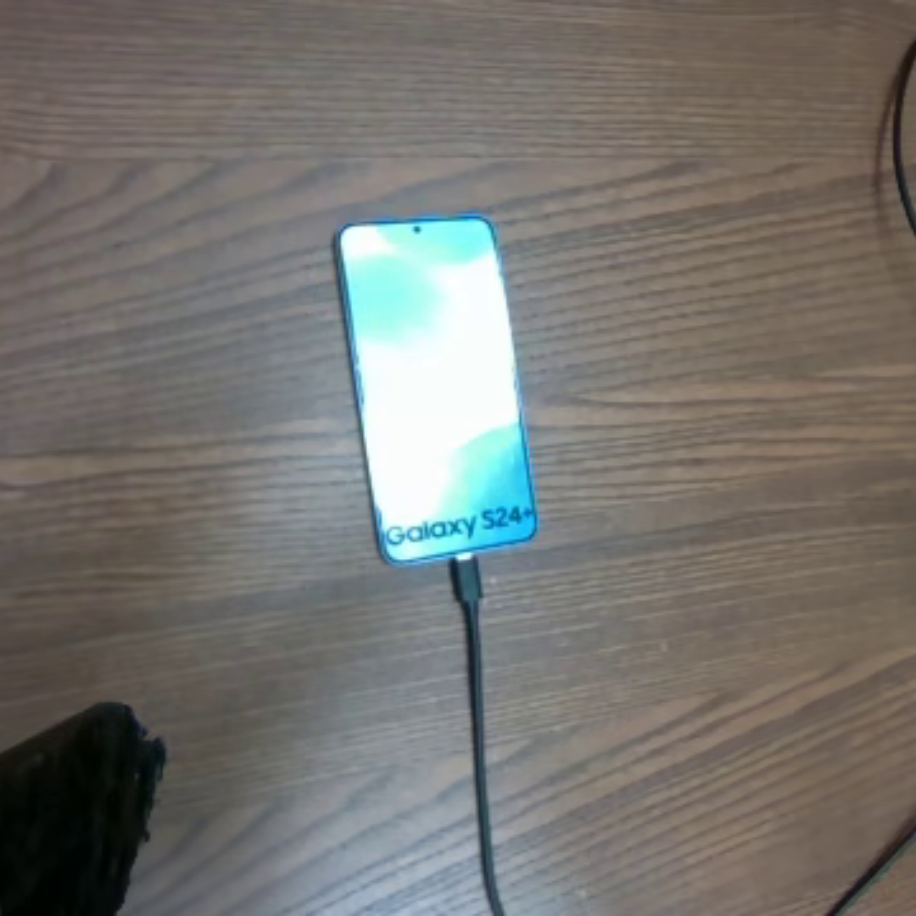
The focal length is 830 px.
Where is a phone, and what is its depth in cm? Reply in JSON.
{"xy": [423, 270], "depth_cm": 38.5}
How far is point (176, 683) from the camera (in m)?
0.352
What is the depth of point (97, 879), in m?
0.086
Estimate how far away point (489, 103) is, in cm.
40.8
